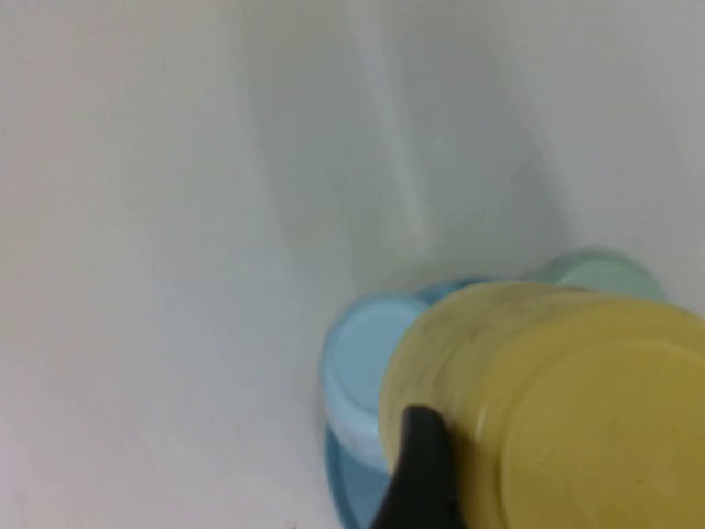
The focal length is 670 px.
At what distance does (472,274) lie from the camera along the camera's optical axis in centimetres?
42.1

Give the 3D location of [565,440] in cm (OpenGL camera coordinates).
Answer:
(3.5, -2.6, -10.9)

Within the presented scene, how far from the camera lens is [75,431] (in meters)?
0.41

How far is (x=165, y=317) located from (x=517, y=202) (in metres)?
0.24

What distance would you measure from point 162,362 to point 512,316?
1.085 feet

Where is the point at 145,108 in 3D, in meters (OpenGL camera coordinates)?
(-0.138, 0.115, -0.455)

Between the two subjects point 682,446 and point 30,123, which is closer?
point 682,446

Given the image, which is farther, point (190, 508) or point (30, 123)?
point (30, 123)

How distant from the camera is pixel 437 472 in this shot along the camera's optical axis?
0.09m

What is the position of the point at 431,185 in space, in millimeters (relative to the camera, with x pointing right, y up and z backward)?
(53, 61, -435)

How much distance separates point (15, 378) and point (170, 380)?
0.319 feet

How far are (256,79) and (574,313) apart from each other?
385mm

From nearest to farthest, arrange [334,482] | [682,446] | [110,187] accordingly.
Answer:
[682,446] < [334,482] < [110,187]

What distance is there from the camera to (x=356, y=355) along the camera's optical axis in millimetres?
269

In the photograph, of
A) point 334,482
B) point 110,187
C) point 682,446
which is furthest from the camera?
point 110,187

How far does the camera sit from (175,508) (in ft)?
1.31

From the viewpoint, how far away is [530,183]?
0.43m

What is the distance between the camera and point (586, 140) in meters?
0.44

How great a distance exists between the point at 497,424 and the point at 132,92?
0.42 meters

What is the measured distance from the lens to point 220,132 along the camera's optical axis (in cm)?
45.0

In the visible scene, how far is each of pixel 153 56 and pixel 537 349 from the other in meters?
0.42

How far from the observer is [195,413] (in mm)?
411

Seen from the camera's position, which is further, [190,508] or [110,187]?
[110,187]
